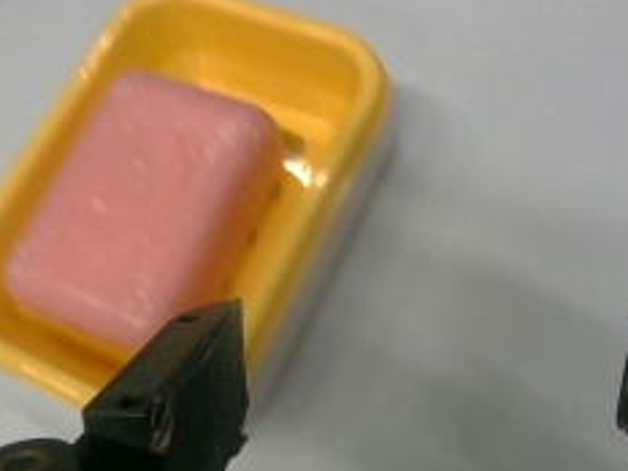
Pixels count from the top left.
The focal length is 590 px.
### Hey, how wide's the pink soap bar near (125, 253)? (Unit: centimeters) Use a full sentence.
The width of the pink soap bar near (125, 253) is 5.5 centimeters.

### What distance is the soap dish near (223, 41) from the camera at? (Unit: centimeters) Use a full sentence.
The camera is separated from the soap dish near (223, 41) by 19.1 centimeters.

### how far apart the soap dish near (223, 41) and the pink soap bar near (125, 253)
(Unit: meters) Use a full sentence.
The straight-line distance between the soap dish near (223, 41) and the pink soap bar near (125, 253) is 0.084 meters.

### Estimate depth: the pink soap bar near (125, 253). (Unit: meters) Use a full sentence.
The z-distance from the camera to the pink soap bar near (125, 253) is 0.153 meters.

